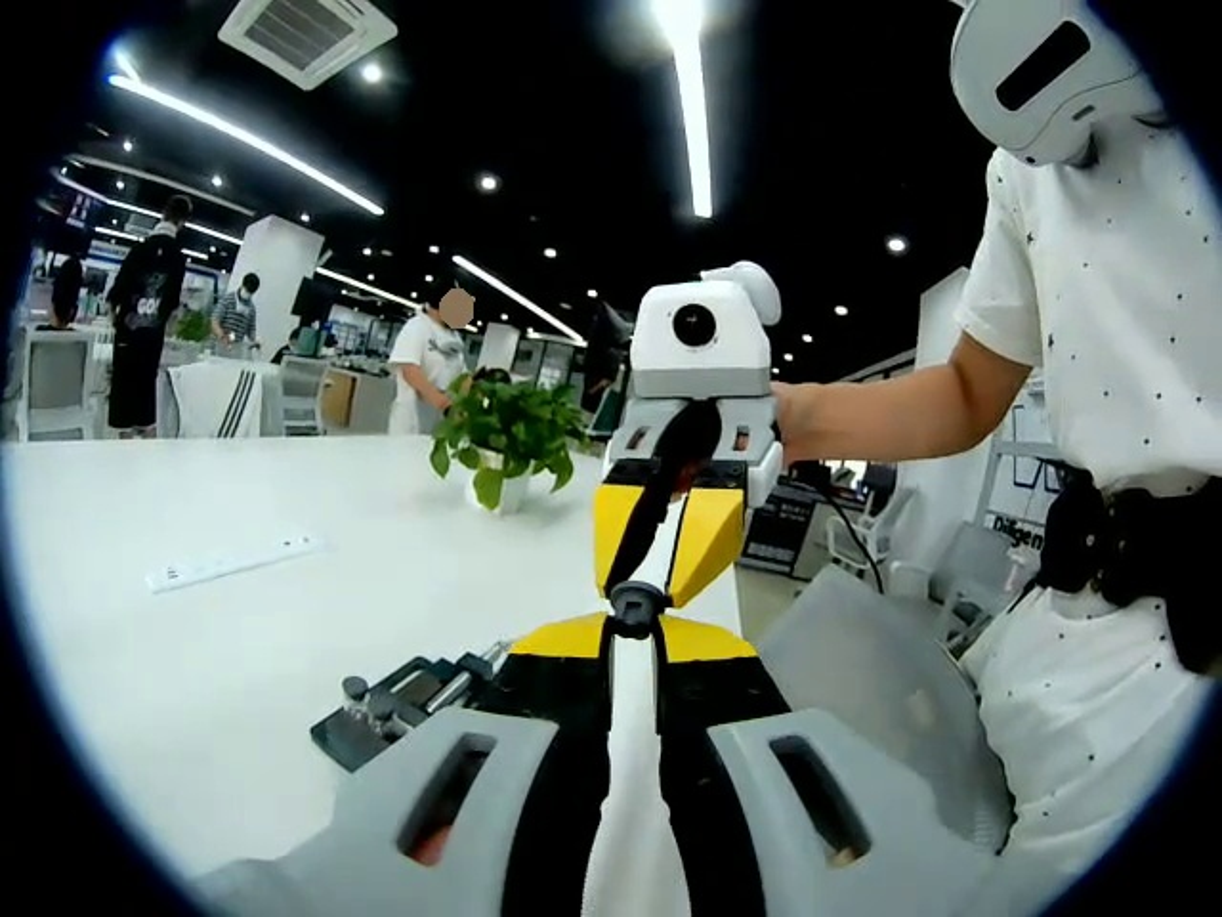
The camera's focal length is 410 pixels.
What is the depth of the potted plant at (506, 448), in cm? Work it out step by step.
True span ≈ 26.2 cm
Edges: (500, 509), (513, 383)
Apparent span = √((513 − 500)² + (509 − 383)²) = 127 px
Distance = focal length × true span / apparent span = 410 × 26.2 / 127 = 84.6 cm
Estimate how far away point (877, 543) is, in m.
2.150
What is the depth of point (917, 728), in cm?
18.5
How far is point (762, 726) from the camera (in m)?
0.054
